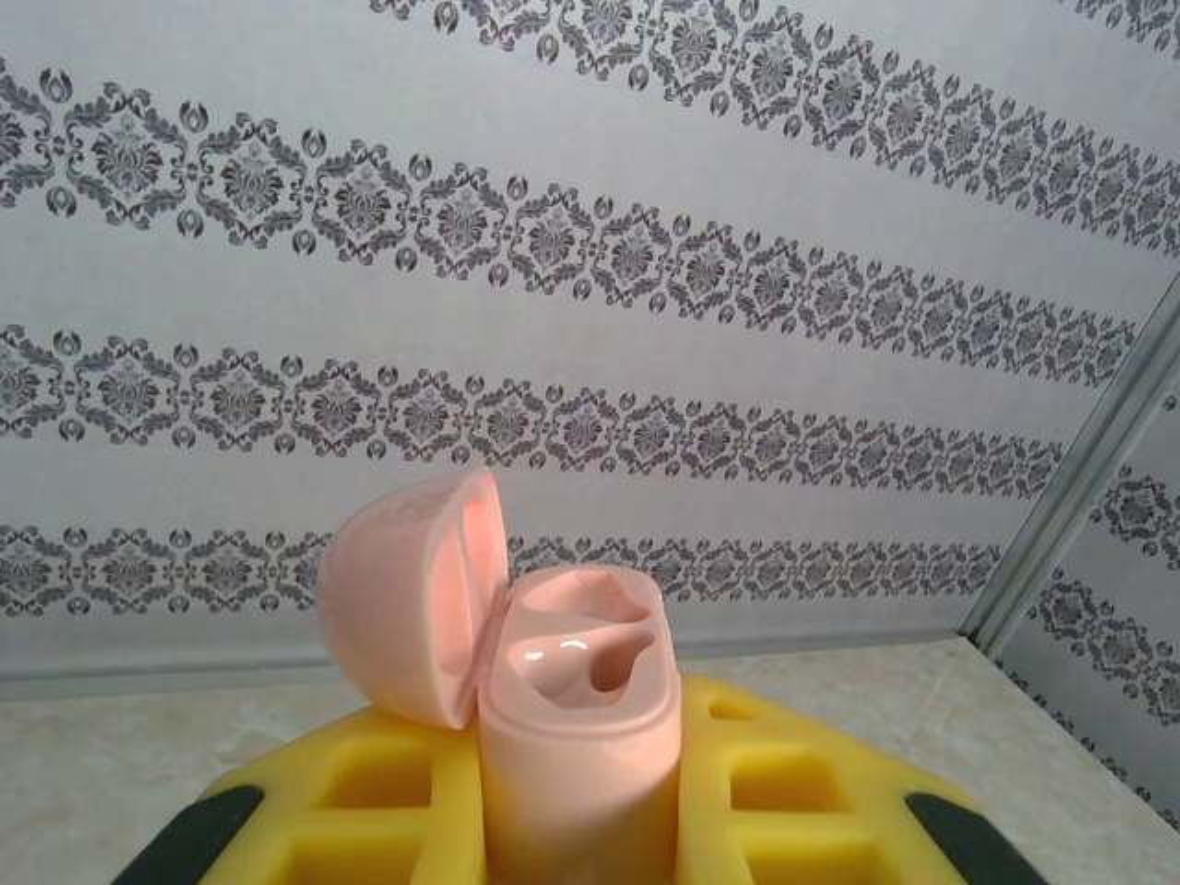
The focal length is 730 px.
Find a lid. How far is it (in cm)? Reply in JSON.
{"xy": [412, 585], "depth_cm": 6.7}
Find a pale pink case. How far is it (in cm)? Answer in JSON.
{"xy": [563, 655], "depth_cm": 8.2}
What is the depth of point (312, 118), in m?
0.40
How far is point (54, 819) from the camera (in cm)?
40.1
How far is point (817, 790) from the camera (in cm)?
6.9
